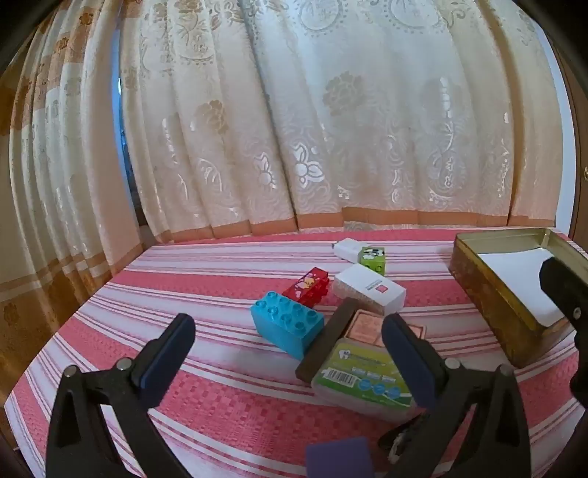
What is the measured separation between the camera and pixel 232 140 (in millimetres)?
371

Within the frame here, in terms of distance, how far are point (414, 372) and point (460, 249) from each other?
241mm

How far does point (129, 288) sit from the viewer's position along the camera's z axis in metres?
0.34

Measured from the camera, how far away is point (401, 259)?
1.011 feet

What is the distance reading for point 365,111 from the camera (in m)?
0.31

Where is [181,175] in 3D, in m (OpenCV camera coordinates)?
(-0.226, -0.162, 0.421)

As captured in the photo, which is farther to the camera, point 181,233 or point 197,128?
point 181,233

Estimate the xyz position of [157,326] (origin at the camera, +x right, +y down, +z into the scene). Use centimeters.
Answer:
(-16.9, 9.8, 24.5)

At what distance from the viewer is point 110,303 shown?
29.8cm

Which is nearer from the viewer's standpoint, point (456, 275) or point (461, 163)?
point (456, 275)

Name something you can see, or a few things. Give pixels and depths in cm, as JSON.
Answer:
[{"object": "green printed plastic cube", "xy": [373, 259], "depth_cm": 26.5}, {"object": "white rectangular carton", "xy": [369, 290], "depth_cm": 22.0}, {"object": "red printed plastic brick", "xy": [307, 287], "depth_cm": 23.2}, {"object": "green barcode label", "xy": [362, 378], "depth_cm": 13.2}, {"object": "blue studded plastic brick", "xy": [287, 325], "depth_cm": 17.9}, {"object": "pink-and-white striped woven cloth", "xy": [206, 294], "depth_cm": 30.1}]

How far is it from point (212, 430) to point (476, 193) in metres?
0.55

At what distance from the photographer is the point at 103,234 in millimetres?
372

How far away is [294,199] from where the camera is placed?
0.41 meters

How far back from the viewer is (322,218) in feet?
1.38

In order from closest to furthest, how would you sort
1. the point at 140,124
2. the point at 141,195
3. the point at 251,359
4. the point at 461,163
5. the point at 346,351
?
the point at 346,351 < the point at 251,359 < the point at 461,163 < the point at 140,124 < the point at 141,195

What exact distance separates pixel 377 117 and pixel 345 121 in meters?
0.06

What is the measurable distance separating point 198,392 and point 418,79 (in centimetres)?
54.4
